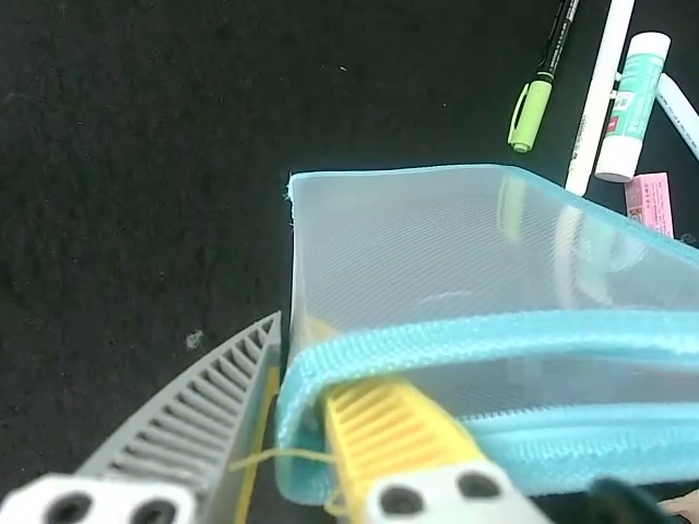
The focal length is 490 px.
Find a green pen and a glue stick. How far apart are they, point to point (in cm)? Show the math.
Green pen: pixel (530, 108), depth: about 34.9 cm
Glue stick: pixel (623, 144), depth: about 33.9 cm
Difference in the image plane: about 6.6 cm
Depth difference = 34.9 - 33.9 = 1.0 cm
Total distance = sqrt(difference in the image plane^2 + depth difference^2) = sqrt(6.6^2 + 1.0^2) = 6.7 cm
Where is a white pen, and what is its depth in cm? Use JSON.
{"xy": [588, 137], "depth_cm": 34.5}
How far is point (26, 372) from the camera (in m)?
0.328
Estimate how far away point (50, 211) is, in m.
0.355
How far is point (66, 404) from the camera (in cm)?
32.2
